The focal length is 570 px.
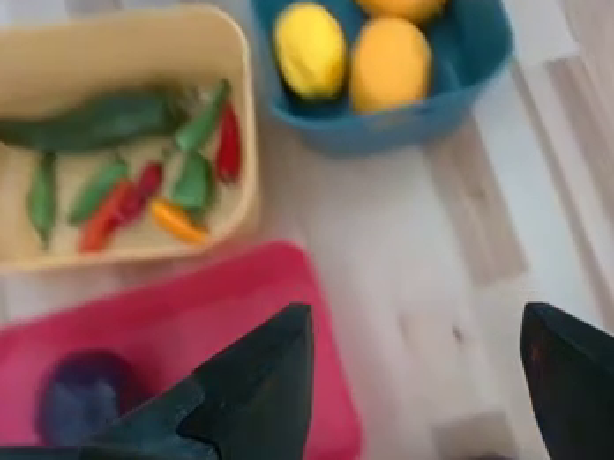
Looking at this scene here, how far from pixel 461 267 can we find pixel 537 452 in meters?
0.119

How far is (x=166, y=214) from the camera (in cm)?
37.9

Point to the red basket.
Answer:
(307,291)

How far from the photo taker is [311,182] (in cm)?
38.7

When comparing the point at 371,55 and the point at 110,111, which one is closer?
the point at 371,55

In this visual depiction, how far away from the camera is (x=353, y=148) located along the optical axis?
0.360 m

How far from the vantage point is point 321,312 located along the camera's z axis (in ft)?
1.177

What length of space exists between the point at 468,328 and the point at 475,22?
0.194 m

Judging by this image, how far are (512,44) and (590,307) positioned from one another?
0.167m

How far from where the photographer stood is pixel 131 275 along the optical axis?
1.268 feet

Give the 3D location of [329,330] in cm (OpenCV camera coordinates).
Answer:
(1.5, 6.2, 35.3)

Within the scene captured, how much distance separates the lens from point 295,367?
0.087 m

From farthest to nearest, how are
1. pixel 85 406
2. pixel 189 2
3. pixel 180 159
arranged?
1. pixel 189 2
2. pixel 180 159
3. pixel 85 406

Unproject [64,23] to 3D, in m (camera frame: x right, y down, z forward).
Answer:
(-0.140, -0.121, 0.348)

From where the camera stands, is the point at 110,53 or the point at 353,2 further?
the point at 353,2

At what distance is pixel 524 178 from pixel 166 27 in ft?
0.801

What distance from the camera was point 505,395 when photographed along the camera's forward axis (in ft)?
1.094

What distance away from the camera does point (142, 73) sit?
38.8cm
